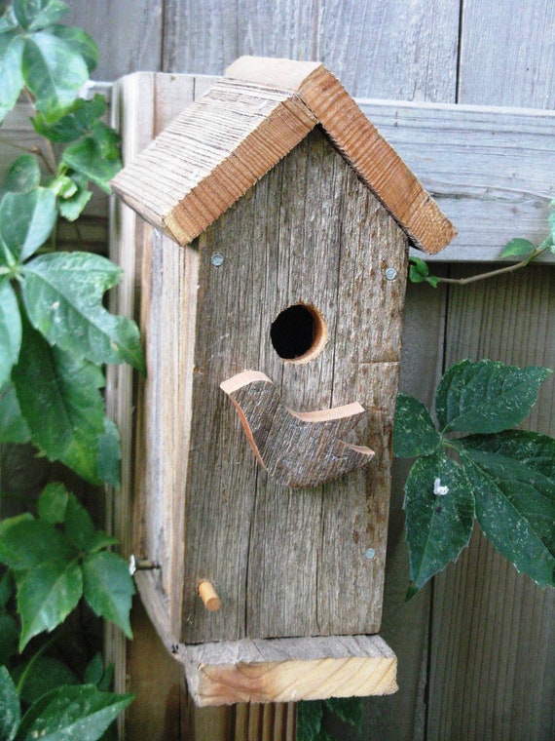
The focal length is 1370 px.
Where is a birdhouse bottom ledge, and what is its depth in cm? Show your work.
Position in the image: (278, 665)
Edge pixels: (167, 647), (395, 677)
Span in the image = √((395 − 167)² + (677 − 647)²) = 230 px
Actual span ≈ 13.8 cm
Depth = focal length × actual span / span in the image = 1370 × 13.8 / 230 = 82.2 cm
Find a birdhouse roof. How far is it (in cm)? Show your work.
Position in the image: (258, 144)
Edge pixels: (127, 165), (398, 156)
Span in the image = √((398 − 127)² + (165 − 156)²) = 271 px
Actual span ≈ 15.5 cm
Depth = focal length × actual span / span in the image = 1370 × 15.5 / 271 = 78.4 cm
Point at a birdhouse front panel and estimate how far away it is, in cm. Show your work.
Position in the image: (234, 335)
Edge pixels: (265, 636), (308, 136)
Span in the image = √((308 − 265)² + (636 − 136)²) = 502 px
Actual span ≈ 29.7 cm
Depth = focal length × actual span / span in the image = 1370 × 29.7 / 502 = 81.1 cm
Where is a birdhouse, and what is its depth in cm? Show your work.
Position in the image: (274, 384)
Edge pixels: (264, 701), (278, 62)
Span in the image = √((278 − 264)² + (701 − 62)²) = 639 px
Actual span ≈ 37.8 cm
Depth = focal length × actual span / span in the image = 1370 × 37.8 / 639 = 81.0 cm
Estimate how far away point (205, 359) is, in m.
0.787
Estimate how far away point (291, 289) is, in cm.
79.7
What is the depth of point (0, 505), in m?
1.075
